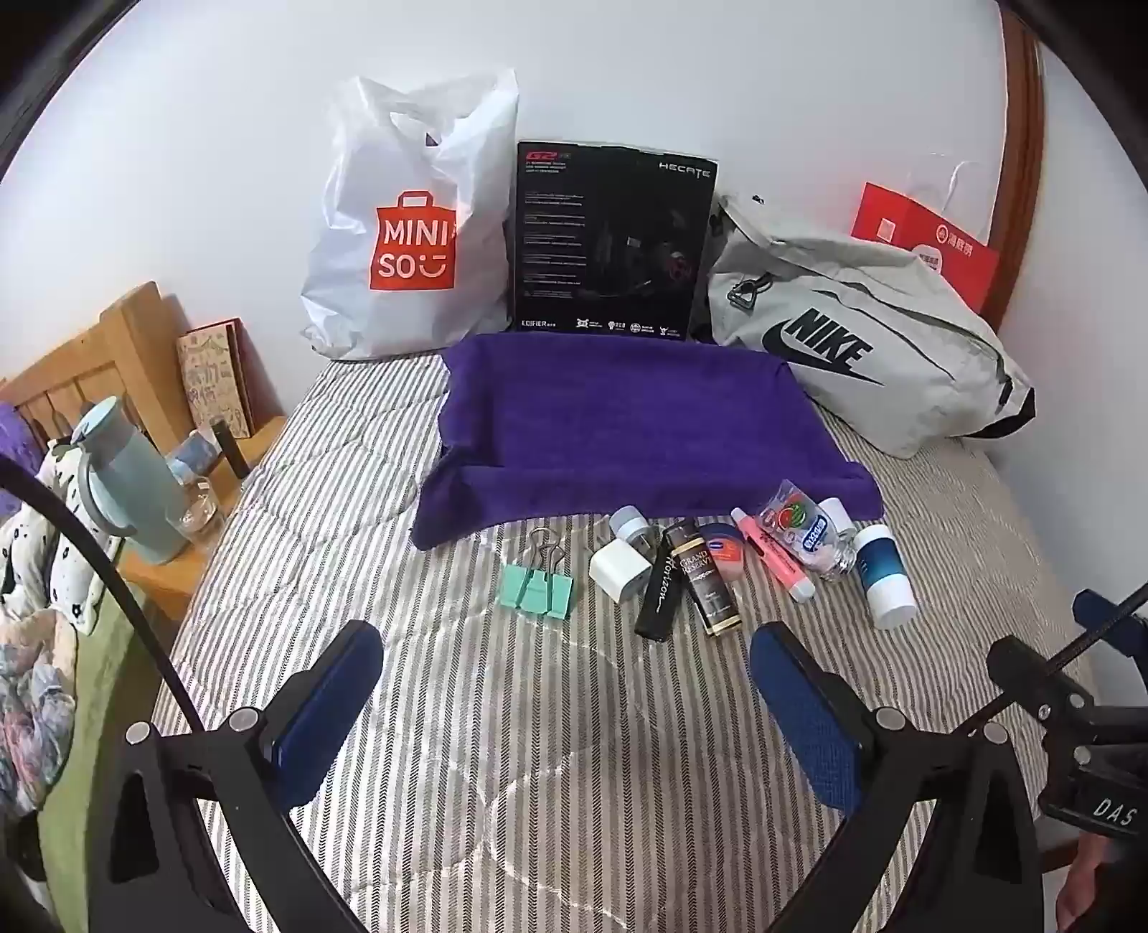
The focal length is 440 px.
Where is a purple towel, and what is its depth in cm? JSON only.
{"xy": [547, 423], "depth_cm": 38.2}
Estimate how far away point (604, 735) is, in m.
0.21
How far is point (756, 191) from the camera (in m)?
0.42
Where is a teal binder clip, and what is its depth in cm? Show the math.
Pixel: (539, 591)
Edges: (509, 564), (570, 577)
Apparent size = sqrt((570 - 509)**2 + (577 - 564)**2) = 62 px
True size ~ 3.8 cm
Depth = focal length * true size / apparent size = 440 * 3.8 / 62 = 27.0 cm
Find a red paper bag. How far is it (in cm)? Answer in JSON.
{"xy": [890, 218], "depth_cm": 35.4}
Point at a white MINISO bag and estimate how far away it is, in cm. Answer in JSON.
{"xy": [408, 257], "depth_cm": 35.9}
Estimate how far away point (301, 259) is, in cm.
49.2
